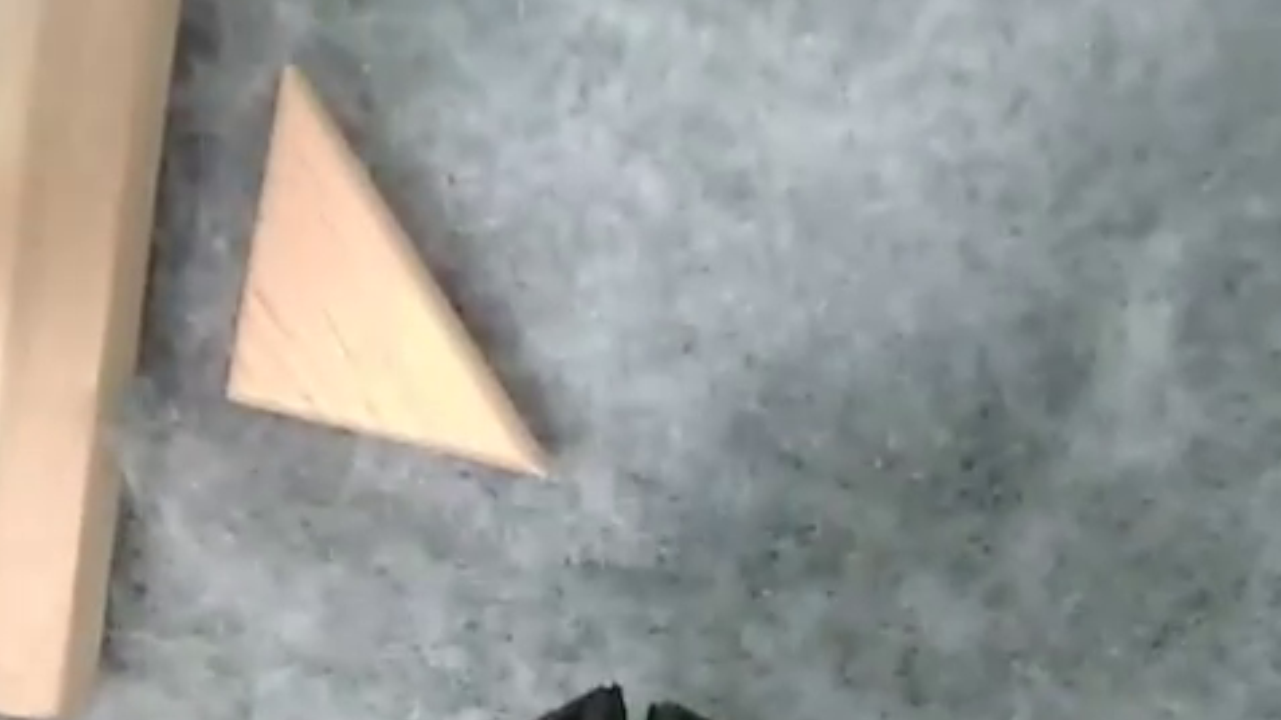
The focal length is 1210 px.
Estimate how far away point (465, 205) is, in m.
0.131
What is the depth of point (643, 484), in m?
0.137
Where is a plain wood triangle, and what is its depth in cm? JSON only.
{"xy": [363, 307], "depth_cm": 12.7}
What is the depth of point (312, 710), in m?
0.140
